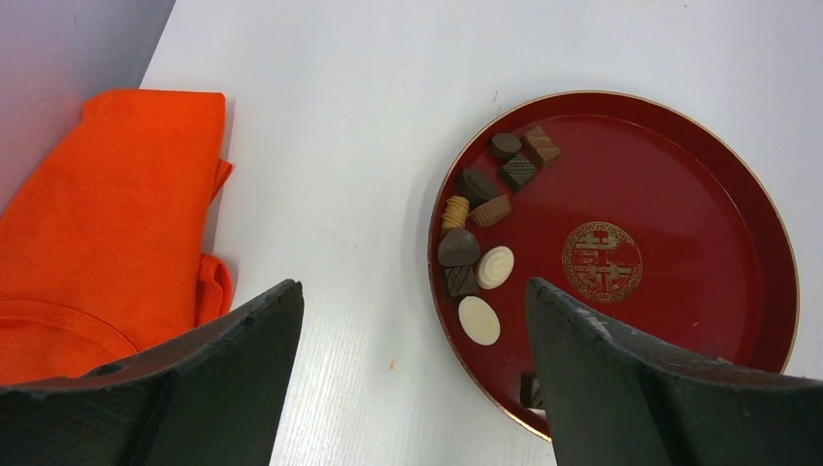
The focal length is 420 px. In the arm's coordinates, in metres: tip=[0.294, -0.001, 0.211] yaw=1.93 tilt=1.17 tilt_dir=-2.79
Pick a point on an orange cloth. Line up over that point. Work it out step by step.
Orange cloth: at (113, 285)
Spot straight below the gripper: (408, 327)
Error right in the image ≈ -0.227 m
Error up in the image ≈ 0.031 m
Image right, in the arm's axes = (cos(yaw), sin(yaw)) = (cos(1.93), sin(1.93)) = (-0.352, 0.936)
Image up, in the arm's axes = (-sin(yaw), cos(yaw)) = (-0.936, -0.352)
Move = error right × image right + error up × image up = -0.227 × (-0.352, 0.936) + 0.031 × (-0.936, -0.352) = (0.051, -0.223) m
Goal = tip + move = (0.294, -0.001) + (0.051, -0.223) = (0.345, -0.224) m
Distance to move = √(0.051² + (-0.223)²) = 0.229 m
Already lined up (within 0.02 m)? 0.229 ≥ 0.02, so no
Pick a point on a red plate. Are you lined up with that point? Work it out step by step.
Red plate: at (646, 184)
Spot straight below the gripper: (408, 327)
Error right in the image ≈ 0.217 m
Error up in the image ≈ 0.125 m
Image right, in the arm's axes = (cos(yaw), sin(yaw)) = (cos(1.93), sin(1.93)) = (-0.352, 0.936)
Image up, in the arm's axes = (-sin(yaw), cos(yaw)) = (-0.936, -0.352)
Move = error right × image right + error up × image up = 0.217 × (-0.352, 0.936) + 0.125 × (-0.936, -0.352) = (-0.193, 0.159) m
Goal = tip + move = (0.294, -0.001) + (-0.193, 0.159) = (0.101, 0.158) m
Distance to move = √((-0.193)² + 0.159²) = 0.250 m
Lined up (within 0.02 m)? 0.250 ≥ 0.02, so no
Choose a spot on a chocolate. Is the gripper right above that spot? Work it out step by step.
Chocolate: at (518, 172)
Spot straight below the gripper: (408, 327)
Error right in the image ≈ 0.095 m
Error up in the image ≈ 0.129 m
Image right, in the arm's axes = (cos(yaw), sin(yaw)) = (cos(1.93), sin(1.93)) = (-0.352, 0.936)
Image up, in the arm's axes = (-sin(yaw), cos(yaw)) = (-0.936, -0.352)
Move = error right × image right + error up × image up = 0.095 × (-0.352, 0.936) + 0.129 × (-0.936, -0.352) = (-0.154, 0.044) m
Goal = tip + move = (0.294, -0.001) + (-0.154, 0.044) = (0.140, 0.043) m
Distance to move = √((-0.154)² + 0.044²) = 0.160 m
Lined up (within 0.02 m)? 0.160 ≥ 0.02, so no
